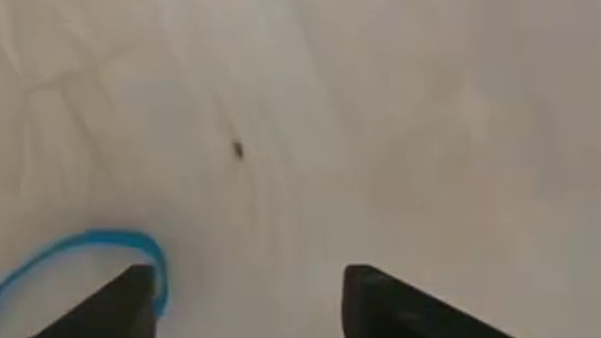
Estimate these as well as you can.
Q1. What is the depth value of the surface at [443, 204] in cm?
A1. approximately 23.1cm

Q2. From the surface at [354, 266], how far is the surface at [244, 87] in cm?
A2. approximately 10.0cm

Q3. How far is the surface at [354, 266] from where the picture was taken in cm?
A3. approximately 13.5cm

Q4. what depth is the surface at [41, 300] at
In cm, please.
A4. approximately 21.6cm

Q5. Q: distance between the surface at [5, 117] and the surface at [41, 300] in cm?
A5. approximately 6.5cm

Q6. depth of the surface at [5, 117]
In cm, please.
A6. approximately 20.9cm

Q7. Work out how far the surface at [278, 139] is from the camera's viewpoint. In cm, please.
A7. approximately 22.2cm

